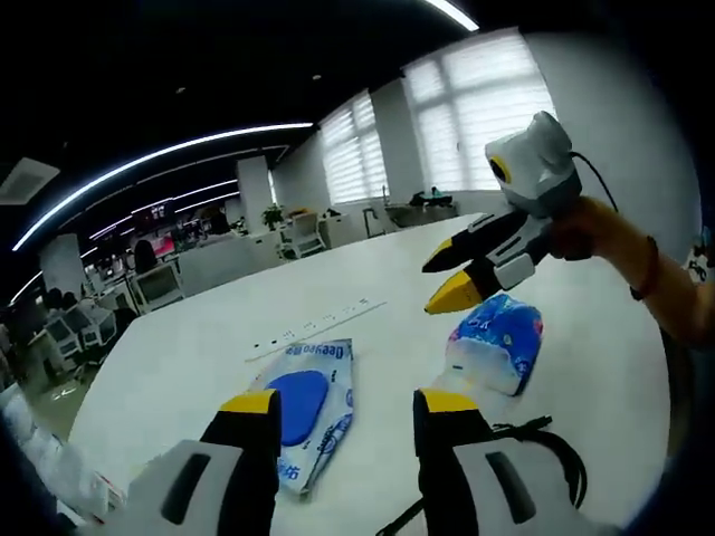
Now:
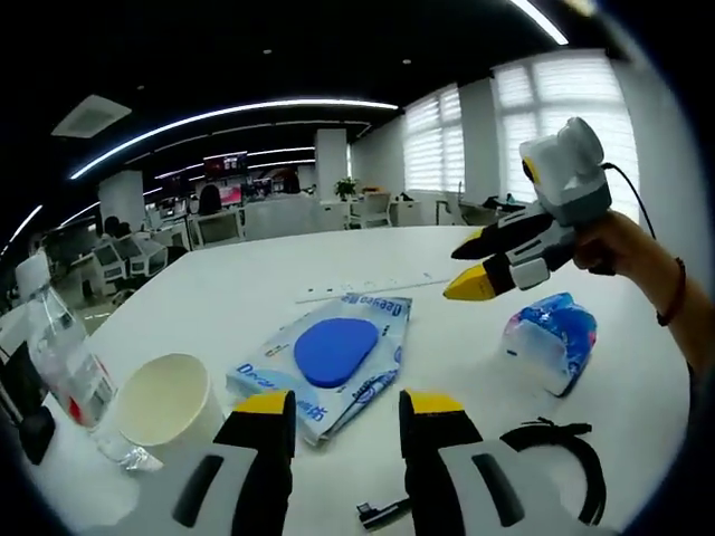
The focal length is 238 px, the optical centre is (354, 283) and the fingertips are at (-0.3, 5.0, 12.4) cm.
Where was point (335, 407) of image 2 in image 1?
[306, 463]
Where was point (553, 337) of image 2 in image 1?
[492, 346]
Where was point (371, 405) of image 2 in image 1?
[336, 454]
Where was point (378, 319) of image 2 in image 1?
[324, 366]
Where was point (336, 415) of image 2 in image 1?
[309, 470]
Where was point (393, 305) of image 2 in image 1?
[335, 348]
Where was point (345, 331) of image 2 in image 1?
[297, 385]
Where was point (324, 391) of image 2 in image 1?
[292, 449]
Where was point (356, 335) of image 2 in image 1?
[308, 387]
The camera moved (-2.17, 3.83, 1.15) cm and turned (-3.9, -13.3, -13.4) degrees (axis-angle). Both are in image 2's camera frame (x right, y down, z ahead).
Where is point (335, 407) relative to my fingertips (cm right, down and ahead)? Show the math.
Match in image 1: (306, 463)
Lens distortion: too large to triangulate
Depth ≈ 16.9 cm
Right of the camera ≈ -1.5 cm
Down from the camera ≈ 9.8 cm
From the fingertips = (right, down, depth) − fingertips = (-1.5, 9.8, 16.9) − (-0.3, 5.0, 12.4) = (-1.2, 4.8, 4.5) cm
Between the fingers? no
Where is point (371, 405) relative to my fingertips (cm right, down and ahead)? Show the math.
Match in image 1: (336, 454)
Lens distortion: too large to triangulate
Depth ≈ 18.4 cm
Right of the camera ≈ 1.5 cm
Down from the camera ≈ 10.5 cm
From the fingertips = (right, down, depth) − fingertips = (1.5, 10.5, 18.4) − (-0.3, 5.0, 12.4) = (1.8, 5.5, 6.0) cm
Between the fingers? no
